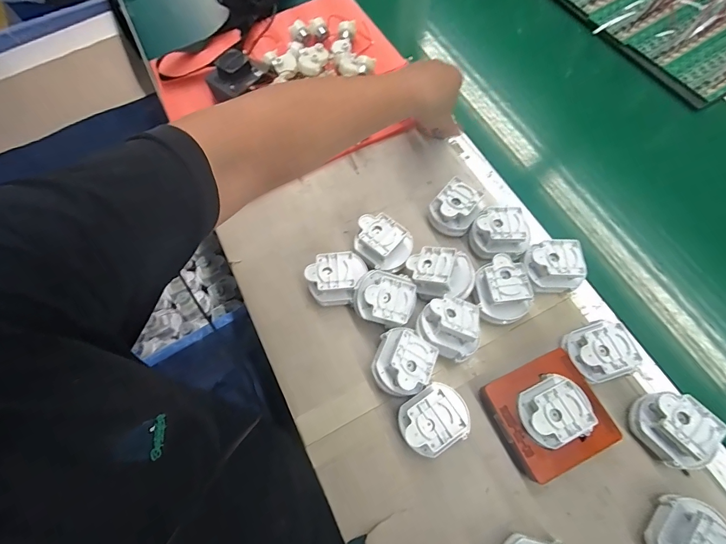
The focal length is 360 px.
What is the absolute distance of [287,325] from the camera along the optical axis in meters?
0.43

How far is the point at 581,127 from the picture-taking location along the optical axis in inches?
35.73

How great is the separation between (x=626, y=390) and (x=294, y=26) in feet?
2.27

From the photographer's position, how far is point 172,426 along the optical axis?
0.830 feet

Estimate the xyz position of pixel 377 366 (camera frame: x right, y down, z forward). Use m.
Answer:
(0.015, 0.099, 0.379)

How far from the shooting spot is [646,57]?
592 millimetres

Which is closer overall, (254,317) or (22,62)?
(254,317)

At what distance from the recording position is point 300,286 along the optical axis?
1.492ft

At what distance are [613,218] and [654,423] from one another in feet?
2.61

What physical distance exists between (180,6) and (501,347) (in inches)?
32.37

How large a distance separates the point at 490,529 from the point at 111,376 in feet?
1.18

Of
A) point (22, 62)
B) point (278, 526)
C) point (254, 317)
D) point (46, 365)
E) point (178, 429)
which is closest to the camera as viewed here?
point (46, 365)

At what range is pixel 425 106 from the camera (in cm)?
40.5

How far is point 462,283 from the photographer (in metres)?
0.41

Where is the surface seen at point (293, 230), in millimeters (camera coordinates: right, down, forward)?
(-94, -56, 489)

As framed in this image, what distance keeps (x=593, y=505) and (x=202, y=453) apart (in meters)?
0.37

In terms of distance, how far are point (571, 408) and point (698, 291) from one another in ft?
2.38

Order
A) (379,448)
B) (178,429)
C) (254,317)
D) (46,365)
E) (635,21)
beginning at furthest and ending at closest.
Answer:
1. (635,21)
2. (254,317)
3. (379,448)
4. (178,429)
5. (46,365)

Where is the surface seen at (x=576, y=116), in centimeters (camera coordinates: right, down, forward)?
(52.8, -38.6, 90.0)

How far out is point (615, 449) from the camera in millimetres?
377

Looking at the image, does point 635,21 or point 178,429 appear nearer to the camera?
point 178,429

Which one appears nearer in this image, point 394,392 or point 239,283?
point 394,392

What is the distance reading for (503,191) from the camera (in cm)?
50.3
